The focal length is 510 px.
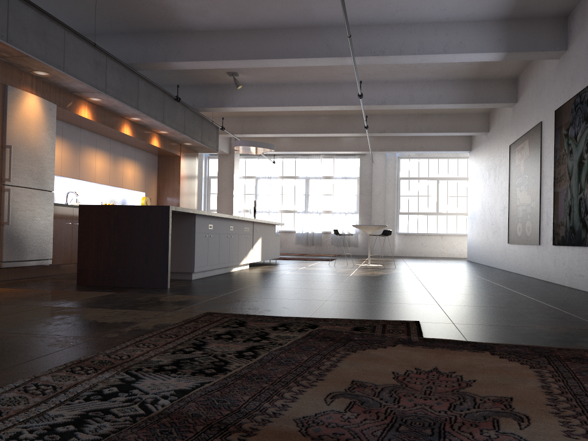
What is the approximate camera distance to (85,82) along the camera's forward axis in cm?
715

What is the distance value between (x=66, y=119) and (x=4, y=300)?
175 inches

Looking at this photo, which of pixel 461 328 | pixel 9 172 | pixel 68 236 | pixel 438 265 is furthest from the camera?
pixel 438 265

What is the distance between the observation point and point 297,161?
19.8 meters

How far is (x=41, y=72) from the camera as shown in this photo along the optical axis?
6.64 meters

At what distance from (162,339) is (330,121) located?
11591mm

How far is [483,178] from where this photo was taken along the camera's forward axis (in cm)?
1387

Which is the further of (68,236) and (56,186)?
(56,186)

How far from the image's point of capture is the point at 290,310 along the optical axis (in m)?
4.33

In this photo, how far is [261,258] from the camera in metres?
10.8

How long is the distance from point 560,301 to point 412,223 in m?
14.0

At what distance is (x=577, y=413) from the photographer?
5.86 ft

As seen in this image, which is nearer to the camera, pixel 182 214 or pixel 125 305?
pixel 125 305

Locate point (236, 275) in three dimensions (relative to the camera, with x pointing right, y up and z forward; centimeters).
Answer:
(-125, -70, 809)

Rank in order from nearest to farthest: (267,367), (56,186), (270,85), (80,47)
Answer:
1. (267,367)
2. (80,47)
3. (56,186)
4. (270,85)

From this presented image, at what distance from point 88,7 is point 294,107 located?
463 centimetres

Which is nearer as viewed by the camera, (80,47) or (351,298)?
(351,298)

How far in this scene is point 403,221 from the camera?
1935 centimetres

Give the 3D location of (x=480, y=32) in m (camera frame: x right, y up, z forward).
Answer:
(2.49, 3.01, 7.70)

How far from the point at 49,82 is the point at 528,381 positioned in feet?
24.0

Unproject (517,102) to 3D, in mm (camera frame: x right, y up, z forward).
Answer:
(4120, 2643, 10406)

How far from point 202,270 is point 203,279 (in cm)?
16

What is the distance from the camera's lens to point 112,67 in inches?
309
